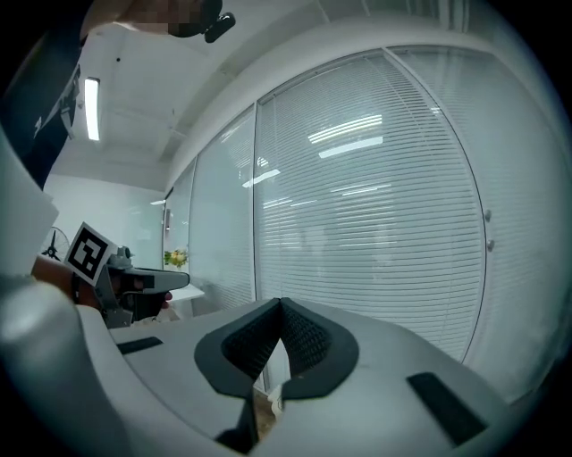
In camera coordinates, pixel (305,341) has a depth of 67 millimeters.
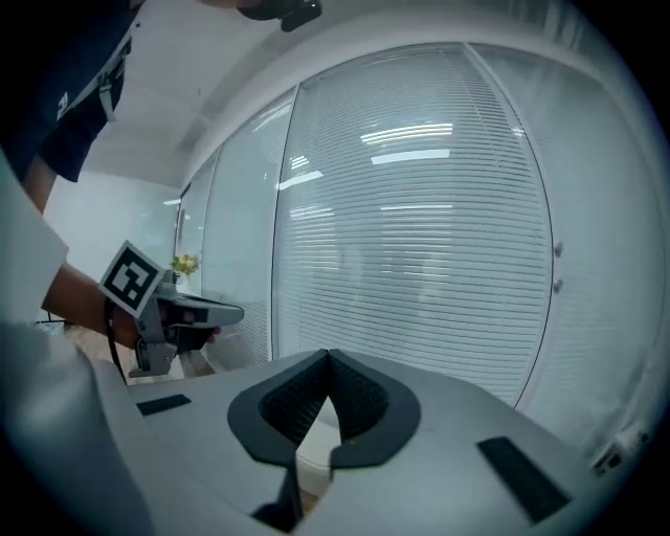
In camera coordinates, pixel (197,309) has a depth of 167 millimeters.
